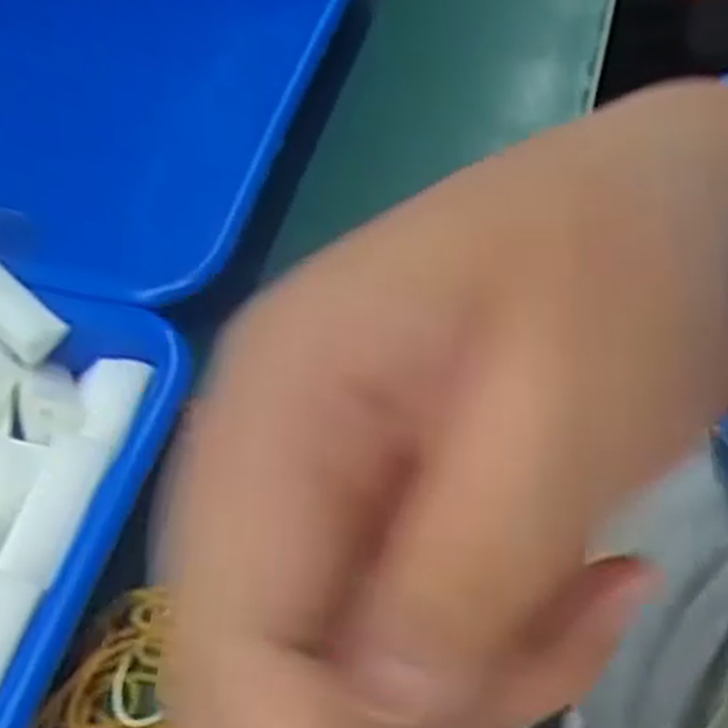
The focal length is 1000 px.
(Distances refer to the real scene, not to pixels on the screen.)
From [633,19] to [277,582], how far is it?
0.829 metres

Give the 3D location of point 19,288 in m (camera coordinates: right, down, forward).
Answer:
(-0.117, -0.026, 0.352)

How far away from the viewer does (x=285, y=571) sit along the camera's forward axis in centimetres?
13.9

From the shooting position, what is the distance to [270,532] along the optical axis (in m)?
0.140

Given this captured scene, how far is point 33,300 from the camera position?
0.351 m

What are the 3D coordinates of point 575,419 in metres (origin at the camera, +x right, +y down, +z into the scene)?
(0.032, 0.008, 0.148)

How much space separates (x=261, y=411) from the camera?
14.1 cm

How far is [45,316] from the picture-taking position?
0.348 metres

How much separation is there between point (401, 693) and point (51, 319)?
0.776ft

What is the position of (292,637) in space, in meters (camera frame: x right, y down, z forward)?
(-0.009, 0.036, 0.137)

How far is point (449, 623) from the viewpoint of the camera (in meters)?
0.140

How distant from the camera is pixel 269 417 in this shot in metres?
0.141

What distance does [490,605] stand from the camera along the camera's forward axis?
0.464ft

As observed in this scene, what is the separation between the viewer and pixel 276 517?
140mm
